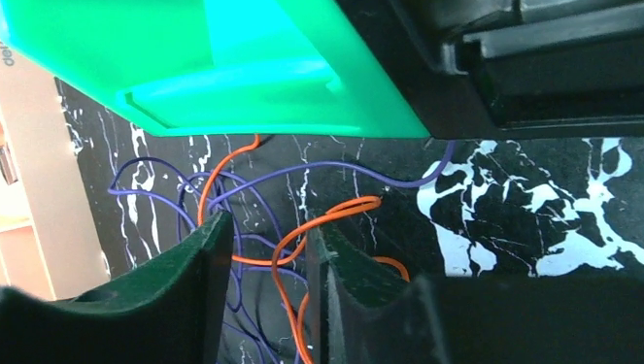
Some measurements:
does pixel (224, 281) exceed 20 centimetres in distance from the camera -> No
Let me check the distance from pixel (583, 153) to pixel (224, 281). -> 9.6 centimetres
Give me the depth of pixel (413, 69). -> 7.4 centimetres
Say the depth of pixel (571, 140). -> 10.8 centimetres
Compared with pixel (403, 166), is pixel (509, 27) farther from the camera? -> No
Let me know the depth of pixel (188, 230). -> 23.4 centimetres
